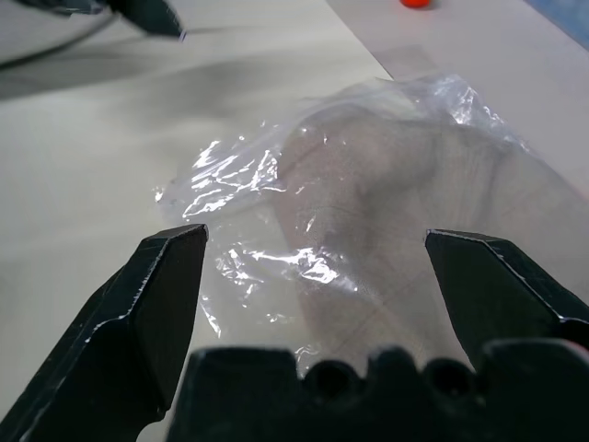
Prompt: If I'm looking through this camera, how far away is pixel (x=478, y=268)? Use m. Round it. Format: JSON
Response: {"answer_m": 0.08}

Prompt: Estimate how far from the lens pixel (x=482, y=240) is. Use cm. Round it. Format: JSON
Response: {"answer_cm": 8}

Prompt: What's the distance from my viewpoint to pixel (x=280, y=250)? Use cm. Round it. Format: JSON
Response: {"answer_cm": 24}

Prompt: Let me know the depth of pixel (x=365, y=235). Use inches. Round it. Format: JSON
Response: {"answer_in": 9}

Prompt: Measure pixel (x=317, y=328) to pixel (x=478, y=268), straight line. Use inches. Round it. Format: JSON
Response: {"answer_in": 6}

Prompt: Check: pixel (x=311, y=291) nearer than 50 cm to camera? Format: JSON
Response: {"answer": true}

